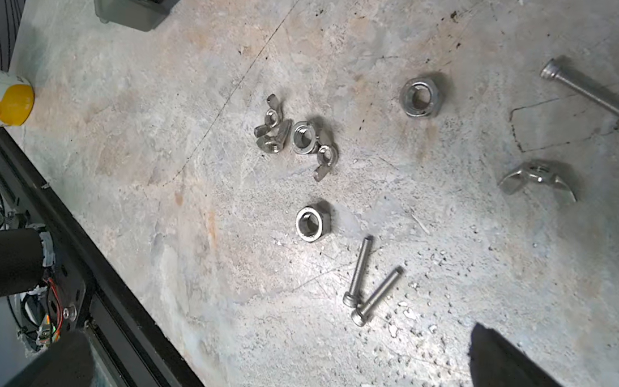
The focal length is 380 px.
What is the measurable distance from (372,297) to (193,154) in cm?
17.0

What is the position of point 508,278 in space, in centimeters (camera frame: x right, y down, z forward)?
(8.7, 3.3, 18.7)

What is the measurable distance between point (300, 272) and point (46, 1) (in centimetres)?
50.4

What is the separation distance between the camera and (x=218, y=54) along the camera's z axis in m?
0.282

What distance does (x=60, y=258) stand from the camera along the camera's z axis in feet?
1.271

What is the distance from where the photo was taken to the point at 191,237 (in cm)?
29.8

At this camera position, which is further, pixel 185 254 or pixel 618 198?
pixel 185 254

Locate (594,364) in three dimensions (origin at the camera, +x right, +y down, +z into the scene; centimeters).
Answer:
(11.0, 6.0, 17.3)

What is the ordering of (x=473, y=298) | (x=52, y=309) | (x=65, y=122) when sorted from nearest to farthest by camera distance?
(x=473, y=298) < (x=52, y=309) < (x=65, y=122)

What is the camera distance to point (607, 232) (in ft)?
0.554

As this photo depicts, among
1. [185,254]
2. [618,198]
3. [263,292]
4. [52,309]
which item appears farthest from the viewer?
[52,309]

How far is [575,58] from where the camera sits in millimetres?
170

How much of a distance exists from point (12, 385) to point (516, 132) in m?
0.196

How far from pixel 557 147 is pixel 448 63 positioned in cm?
5.9

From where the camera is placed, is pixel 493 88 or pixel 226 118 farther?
pixel 226 118

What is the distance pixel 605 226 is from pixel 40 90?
0.568 m

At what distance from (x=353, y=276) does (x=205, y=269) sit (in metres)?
0.121

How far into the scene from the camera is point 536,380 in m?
0.087

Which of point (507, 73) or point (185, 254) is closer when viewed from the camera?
point (507, 73)

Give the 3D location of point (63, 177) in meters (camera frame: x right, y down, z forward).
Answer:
(-0.284, -0.017, 0.413)

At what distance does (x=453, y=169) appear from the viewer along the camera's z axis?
0.197m

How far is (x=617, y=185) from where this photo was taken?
0.545ft

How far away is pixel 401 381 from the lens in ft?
0.701
